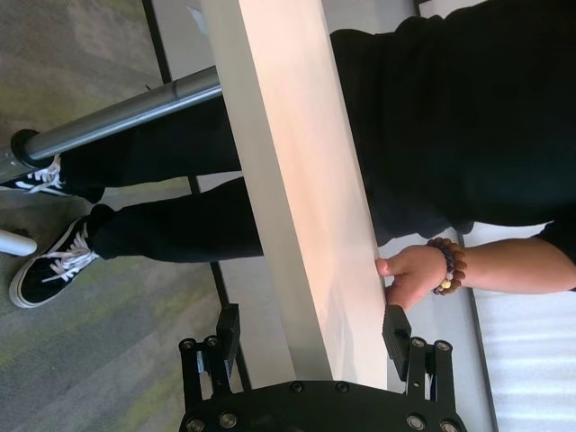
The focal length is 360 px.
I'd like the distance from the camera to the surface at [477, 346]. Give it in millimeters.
In camera coordinates, the surface at [477, 346] has a depth of 1282 millimeters.
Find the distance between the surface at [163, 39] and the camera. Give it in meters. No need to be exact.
The camera is separated from the surface at [163, 39] by 1.45 meters.
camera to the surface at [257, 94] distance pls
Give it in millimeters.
The surface at [257, 94] lies at roughly 168 millimeters from the camera.
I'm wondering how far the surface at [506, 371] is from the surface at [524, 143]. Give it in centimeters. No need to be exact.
The actual distance between the surface at [524, 143] and the surface at [506, 371] is close to 115 centimeters.
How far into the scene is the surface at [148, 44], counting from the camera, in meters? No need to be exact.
Seen from the camera, the surface at [148, 44] lies at a depth of 1.41 meters.
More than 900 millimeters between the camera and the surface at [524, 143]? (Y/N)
N.
